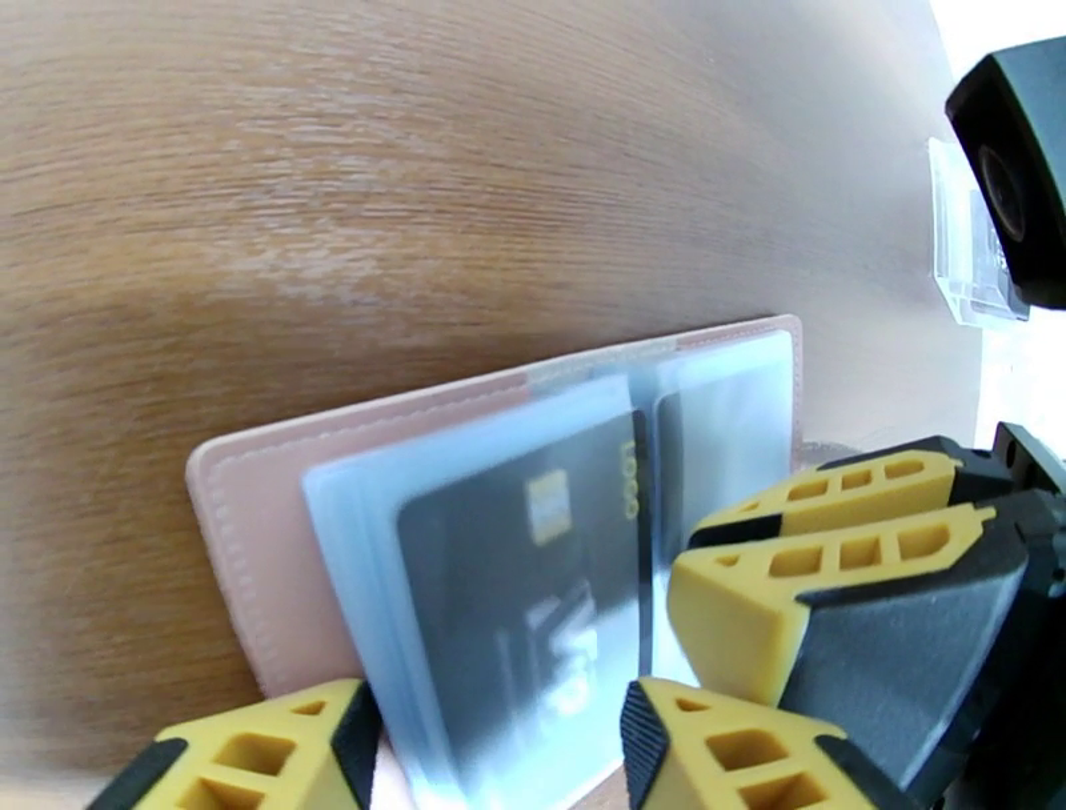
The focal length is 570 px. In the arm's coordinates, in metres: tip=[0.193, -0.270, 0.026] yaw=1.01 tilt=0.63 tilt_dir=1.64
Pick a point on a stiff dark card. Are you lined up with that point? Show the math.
Stiff dark card: at (533, 600)
Spot straight below the gripper: (496, 675)
Gap right in the picture: about 0.008 m
Gap up in the picture: about 0.014 m
Picture right, in the arm's axes = (cos(yaw), sin(yaw)) = (cos(1.01), sin(1.01)) = (0.532, 0.847)
Picture up, in the arm's axes = (-sin(yaw), cos(yaw)) = (-0.847, 0.532)
Move = gap right * picture right + gap up * picture up = 0.008 * (0.532, 0.847) + 0.014 * (-0.847, 0.532) = (-0.008, 0.014) m
New position = tip + move = (0.193, -0.270) + (-0.008, 0.014) = (0.185, -0.256) m
Distance to move = sqrt((-0.008)^2 + 0.014^2) = 0.016 m
Lined up (within 0.02 m)? 0.016 < 0.02, so yes
